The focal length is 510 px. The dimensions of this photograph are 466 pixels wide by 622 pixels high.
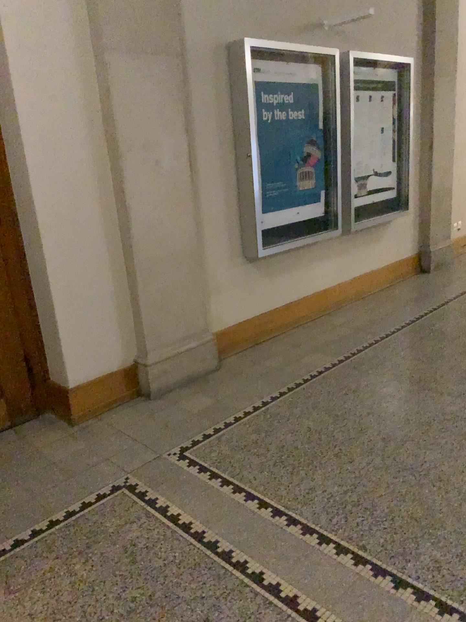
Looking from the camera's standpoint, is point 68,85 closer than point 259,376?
Yes

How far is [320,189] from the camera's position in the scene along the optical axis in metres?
4.37

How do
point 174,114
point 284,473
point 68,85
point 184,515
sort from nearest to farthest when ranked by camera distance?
1. point 184,515
2. point 284,473
3. point 68,85
4. point 174,114

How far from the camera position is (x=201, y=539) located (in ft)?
6.77

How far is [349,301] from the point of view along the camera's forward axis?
4.89 m

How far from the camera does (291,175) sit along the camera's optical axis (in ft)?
13.4

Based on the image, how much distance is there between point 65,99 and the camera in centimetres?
279

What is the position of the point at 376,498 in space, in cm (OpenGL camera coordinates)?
(62, -84, -222)

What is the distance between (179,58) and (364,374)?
7.67 feet

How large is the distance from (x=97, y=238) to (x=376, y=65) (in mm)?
3255

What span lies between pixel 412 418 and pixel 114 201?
6.97 ft

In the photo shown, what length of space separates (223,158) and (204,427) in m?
1.89

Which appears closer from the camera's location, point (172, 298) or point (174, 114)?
point (174, 114)

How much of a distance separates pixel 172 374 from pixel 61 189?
137cm

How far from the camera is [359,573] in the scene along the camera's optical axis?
1.85 metres

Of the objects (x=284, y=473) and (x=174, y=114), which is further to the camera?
(x=174, y=114)

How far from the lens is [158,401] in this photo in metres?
3.30

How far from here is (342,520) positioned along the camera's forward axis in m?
2.11

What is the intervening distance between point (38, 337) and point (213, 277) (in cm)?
129

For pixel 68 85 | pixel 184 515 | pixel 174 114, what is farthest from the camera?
pixel 174 114

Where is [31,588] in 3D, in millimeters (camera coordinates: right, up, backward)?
(-739, -1046, -1896)

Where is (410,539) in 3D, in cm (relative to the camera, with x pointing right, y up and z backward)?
(69, -91, -198)

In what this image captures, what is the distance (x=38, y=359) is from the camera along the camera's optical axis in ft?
10.3
